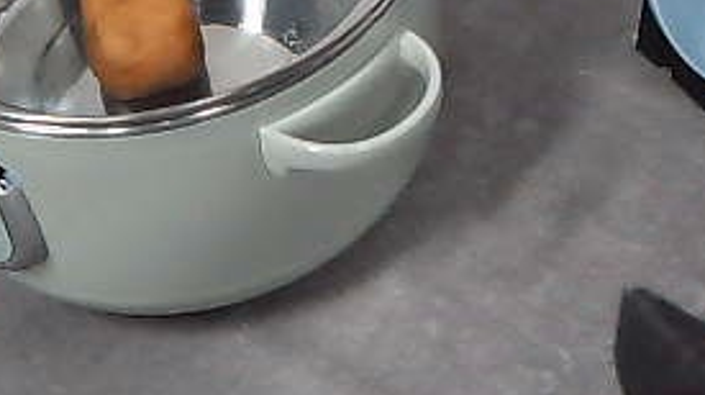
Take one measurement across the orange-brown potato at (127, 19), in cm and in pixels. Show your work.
Real size ~ 4.8 cm
Opposite edges: (85, 28), (193, 7)
Size in pixels = sqrt((193 - 85)**2 + (28 - 7)**2) = 110 px
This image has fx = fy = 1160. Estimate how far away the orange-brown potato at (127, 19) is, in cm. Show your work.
Distance = focal length * real size / size in pixels = 1160 * 4.8 / 110 = 50.6 cm
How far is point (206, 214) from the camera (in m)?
0.42
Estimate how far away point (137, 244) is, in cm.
43.6
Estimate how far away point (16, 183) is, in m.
0.43
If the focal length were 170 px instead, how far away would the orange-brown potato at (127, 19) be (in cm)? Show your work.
Distance = focal length * real size / size in pixels = 170 * 4.8 / 110 = 7.4 cm
